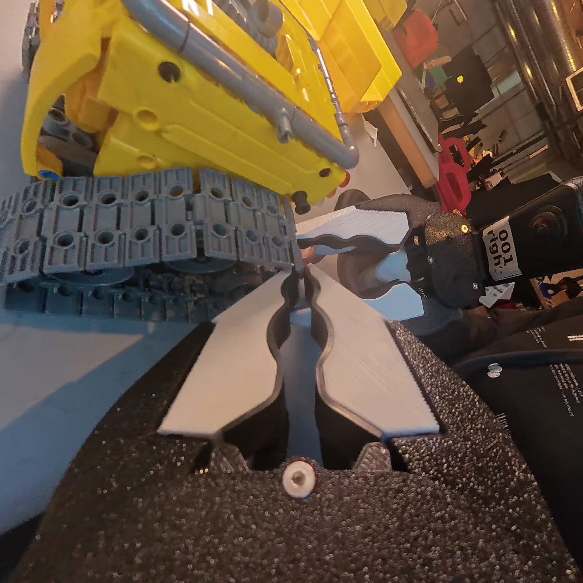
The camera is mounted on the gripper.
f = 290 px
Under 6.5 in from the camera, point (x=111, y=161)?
yes

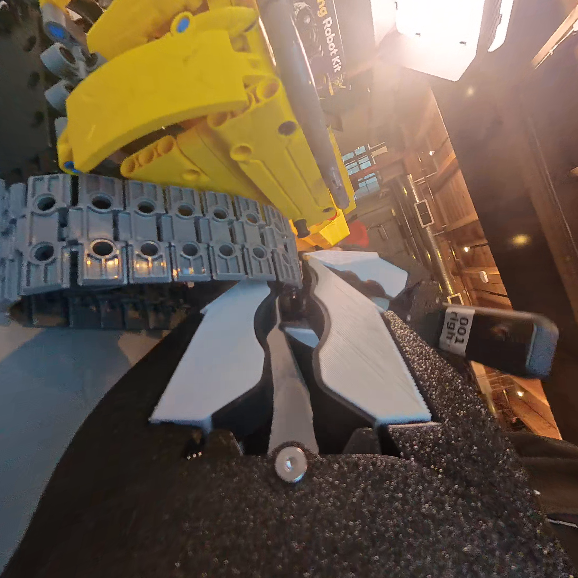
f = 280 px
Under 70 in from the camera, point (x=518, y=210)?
no

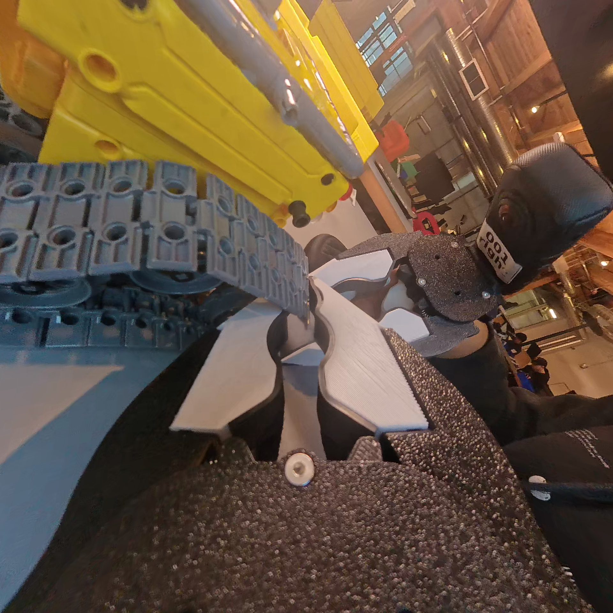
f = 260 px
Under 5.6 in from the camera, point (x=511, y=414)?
no

